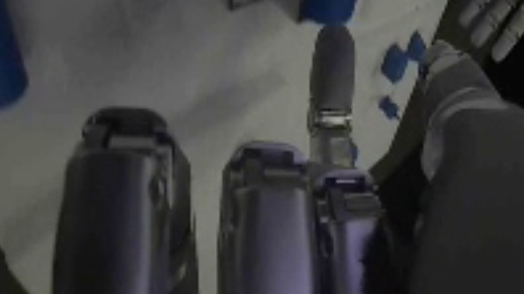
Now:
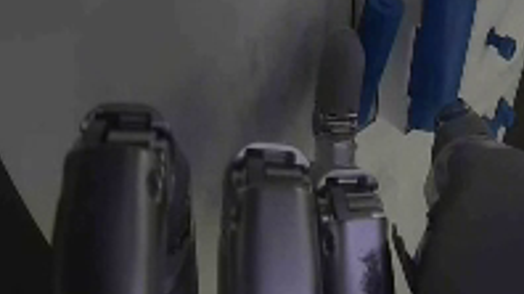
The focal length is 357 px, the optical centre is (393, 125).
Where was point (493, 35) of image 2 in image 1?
out of view
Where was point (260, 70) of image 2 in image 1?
out of view
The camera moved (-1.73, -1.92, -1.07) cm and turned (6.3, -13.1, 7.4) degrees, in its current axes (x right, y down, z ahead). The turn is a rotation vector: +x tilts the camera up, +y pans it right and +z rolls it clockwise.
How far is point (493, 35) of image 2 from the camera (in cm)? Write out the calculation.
Same point in image 1: out of view, so can't triangulate
Estimated depth ≈ 25.0 cm
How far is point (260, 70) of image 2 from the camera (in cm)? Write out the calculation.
Same point in image 1: out of view, so can't triangulate
Estimated depth ≈ 12.1 cm
